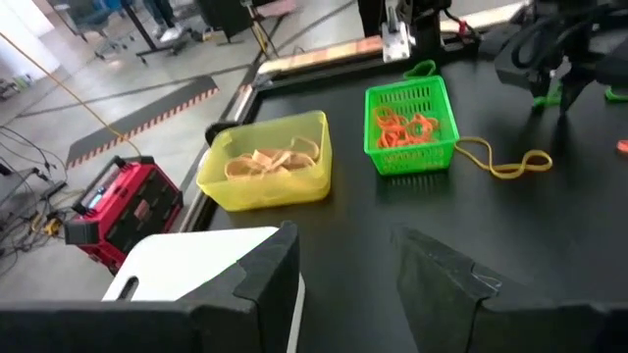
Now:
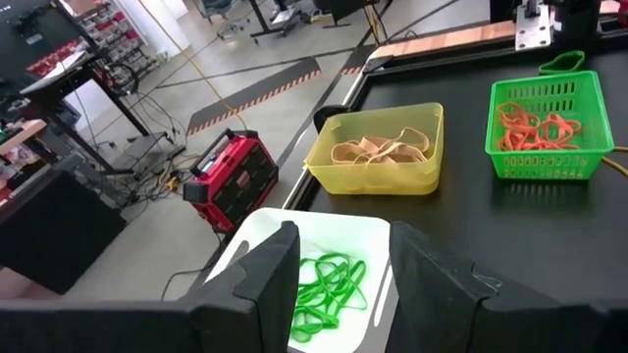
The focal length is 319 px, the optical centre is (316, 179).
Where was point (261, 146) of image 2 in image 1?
[159, 172]
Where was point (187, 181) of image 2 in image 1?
[70, 222]
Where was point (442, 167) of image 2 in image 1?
[332, 170]
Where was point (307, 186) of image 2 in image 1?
[203, 207]
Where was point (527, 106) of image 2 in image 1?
[396, 109]
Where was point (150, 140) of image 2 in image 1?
[14, 180]
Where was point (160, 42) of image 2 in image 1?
[17, 64]
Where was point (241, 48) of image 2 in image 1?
[127, 68]
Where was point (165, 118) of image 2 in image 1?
[33, 151]
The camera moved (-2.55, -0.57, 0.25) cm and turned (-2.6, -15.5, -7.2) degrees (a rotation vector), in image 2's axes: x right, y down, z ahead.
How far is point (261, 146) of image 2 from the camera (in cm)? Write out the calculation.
Same point in image 1: (159, 172)
Lens distortion: small
With the camera's turn undone = (159, 172) rotated by (2.6, 15.5, 7.2) degrees = (258, 146)
Shift in x = 258 − 261 = -3 px, too small to triangulate
Depth by eye ≈ 188.4 cm
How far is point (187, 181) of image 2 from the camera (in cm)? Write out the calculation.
Same point in image 1: (70, 222)
Lens distortion: small
With the camera's turn undone = (70, 222) rotated by (2.6, 15.5, 7.2) degrees = (185, 181)
Shift in x = 185 − 187 = -2 px, too small to triangulate
Depth by eye ≈ 164.9 cm
